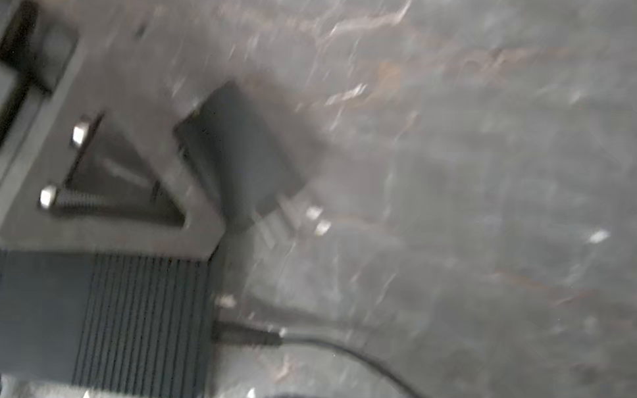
(1) How far away from the viewer does the surface at column 47, row 298 sit? No need to be exact.
Solution: That's 15 cm.
(2) From the camera's point of view, is the surface at column 54, row 318 or the surface at column 386, row 161 farther away?
Solution: The surface at column 386, row 161 is farther.
(3) Would you say the surface at column 276, row 88 lies more than 60 cm from where the camera is? (Y/N)
Solution: N
(4) am i right that the surface at column 363, row 140 is further from camera than the surface at column 65, row 31
(Y/N)
Solution: Y
(5) Give the depth of the surface at column 99, row 282 relative to the camera. No need to be exact.
Solution: It's 16 cm away.
